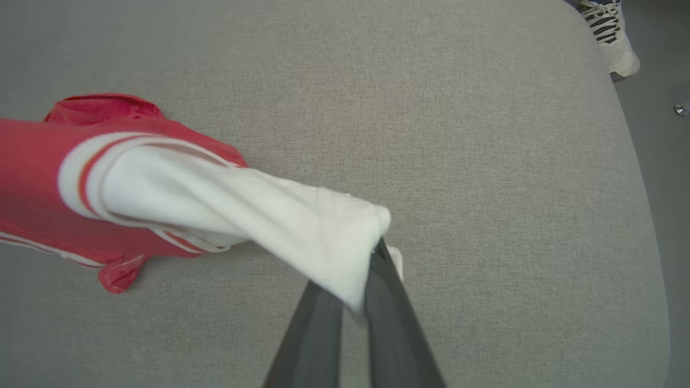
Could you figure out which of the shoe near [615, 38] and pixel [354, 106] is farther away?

the shoe near [615, 38]

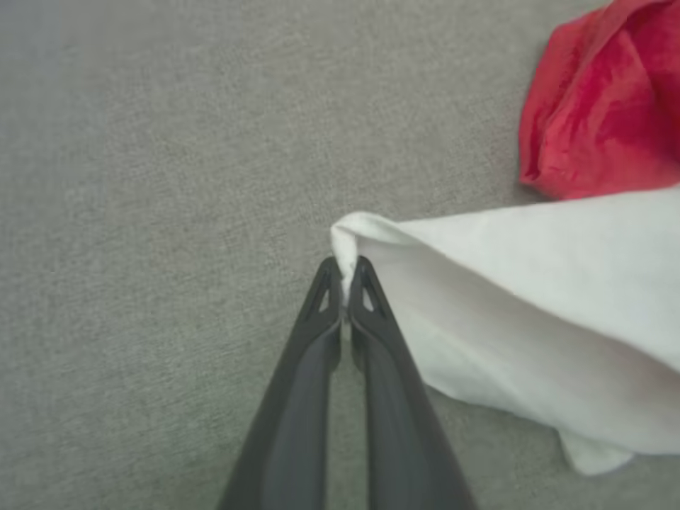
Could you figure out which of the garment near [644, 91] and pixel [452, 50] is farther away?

pixel [452, 50]

